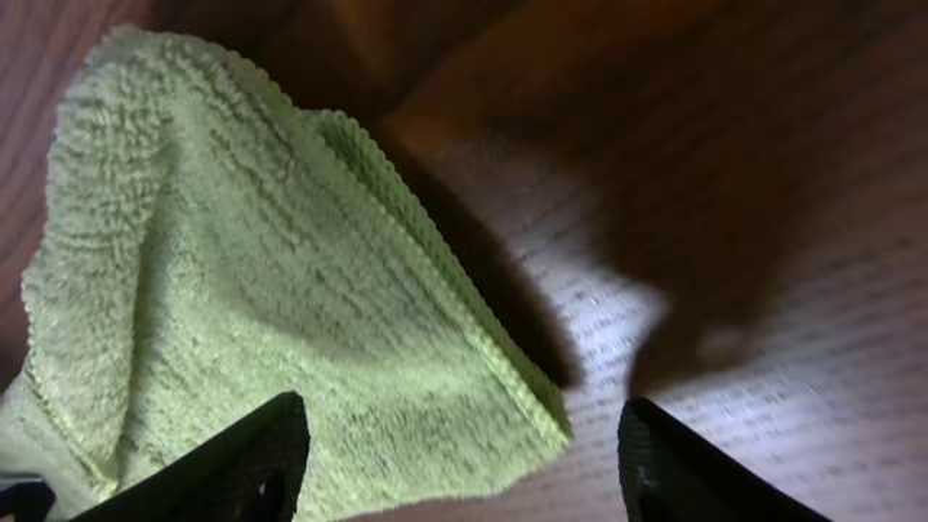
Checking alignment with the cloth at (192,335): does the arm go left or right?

left

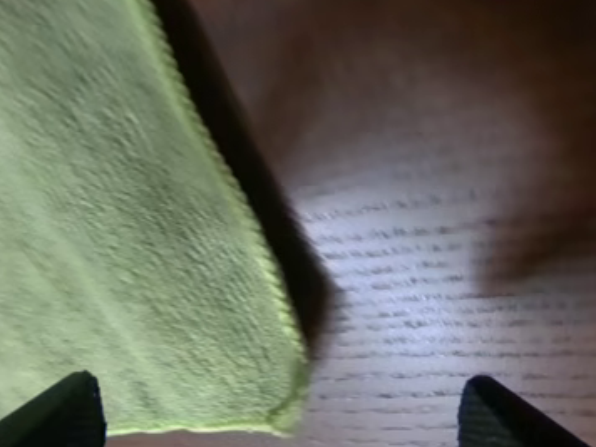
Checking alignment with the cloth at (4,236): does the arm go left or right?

left

